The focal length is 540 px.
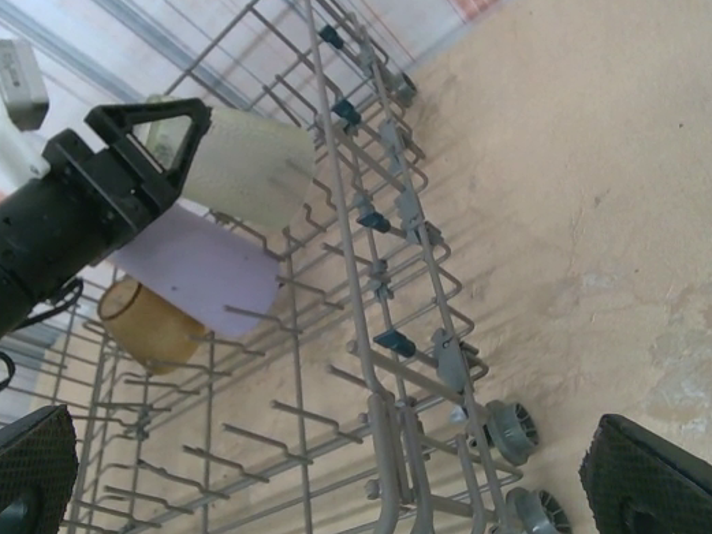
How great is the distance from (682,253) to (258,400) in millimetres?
344

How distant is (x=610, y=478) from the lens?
0.09 metres

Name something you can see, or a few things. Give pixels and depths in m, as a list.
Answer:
- lavender cup (200, 275): 0.404 m
- rack (345, 206): 0.253 m
- amber cup (146, 321): 0.461 m

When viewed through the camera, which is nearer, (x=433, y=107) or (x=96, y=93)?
(x=433, y=107)

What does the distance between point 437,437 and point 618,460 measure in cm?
27.4

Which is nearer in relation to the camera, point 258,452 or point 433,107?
point 258,452

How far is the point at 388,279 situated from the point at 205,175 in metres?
0.16

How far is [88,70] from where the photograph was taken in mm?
563

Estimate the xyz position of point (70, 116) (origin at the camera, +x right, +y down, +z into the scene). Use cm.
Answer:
(-33.5, -17.6, 60.6)

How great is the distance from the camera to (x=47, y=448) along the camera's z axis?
84 mm

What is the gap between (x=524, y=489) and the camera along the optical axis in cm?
28.3

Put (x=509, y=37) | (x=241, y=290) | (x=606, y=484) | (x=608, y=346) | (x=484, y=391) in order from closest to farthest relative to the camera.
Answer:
(x=606, y=484)
(x=608, y=346)
(x=484, y=391)
(x=241, y=290)
(x=509, y=37)

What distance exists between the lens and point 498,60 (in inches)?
18.50

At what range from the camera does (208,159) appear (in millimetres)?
391

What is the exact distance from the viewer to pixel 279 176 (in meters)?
0.41

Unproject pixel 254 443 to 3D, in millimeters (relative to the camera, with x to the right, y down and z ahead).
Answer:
(-87, 152, 461)

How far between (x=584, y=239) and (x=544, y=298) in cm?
4.4

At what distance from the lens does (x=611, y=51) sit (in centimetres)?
39.4
